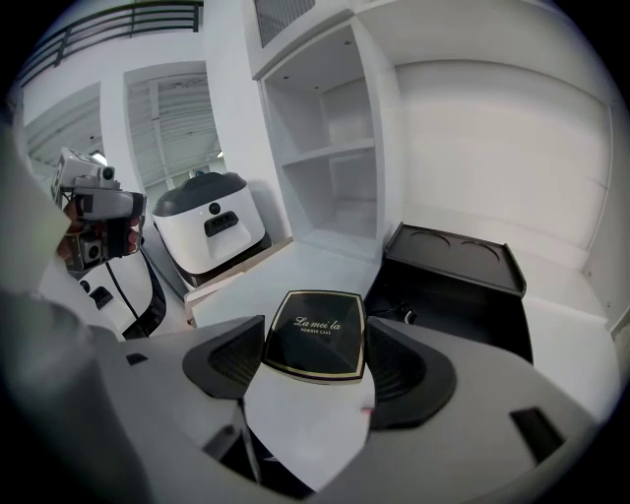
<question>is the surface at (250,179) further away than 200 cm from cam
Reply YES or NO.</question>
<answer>NO</answer>
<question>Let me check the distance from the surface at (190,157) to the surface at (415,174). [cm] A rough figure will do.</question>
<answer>571 cm</answer>
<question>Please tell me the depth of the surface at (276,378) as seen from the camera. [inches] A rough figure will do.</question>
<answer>6 in</answer>
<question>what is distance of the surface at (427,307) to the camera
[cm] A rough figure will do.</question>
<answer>19 cm</answer>
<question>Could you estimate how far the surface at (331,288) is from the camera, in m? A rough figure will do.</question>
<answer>0.29 m</answer>
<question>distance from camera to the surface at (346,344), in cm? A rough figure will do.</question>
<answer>9 cm</answer>
